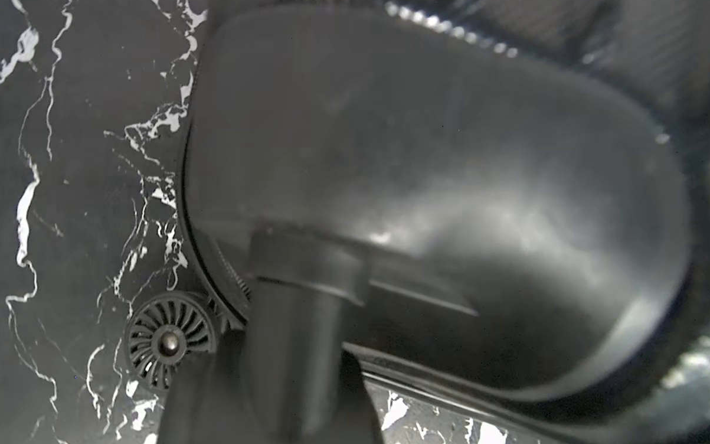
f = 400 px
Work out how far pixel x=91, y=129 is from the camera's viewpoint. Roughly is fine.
About 224mm.
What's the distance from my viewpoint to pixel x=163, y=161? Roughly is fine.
About 239mm.
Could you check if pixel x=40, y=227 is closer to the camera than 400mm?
Yes.
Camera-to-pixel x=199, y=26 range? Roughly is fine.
About 259mm.
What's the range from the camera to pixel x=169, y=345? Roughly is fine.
About 223mm.
